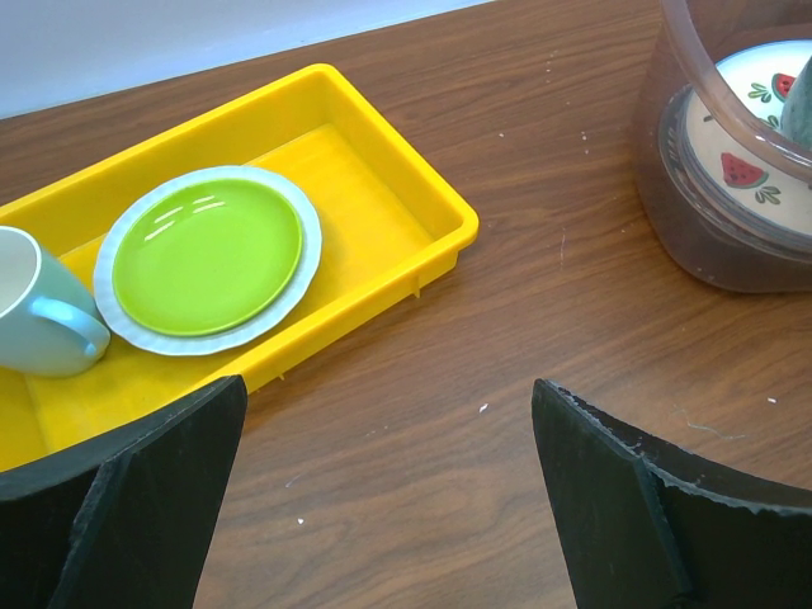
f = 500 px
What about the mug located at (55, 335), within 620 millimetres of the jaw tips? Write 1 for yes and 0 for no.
1
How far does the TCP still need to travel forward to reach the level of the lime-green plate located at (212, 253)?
Roughly 0.222 metres.
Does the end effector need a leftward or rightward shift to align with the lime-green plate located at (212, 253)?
Left.
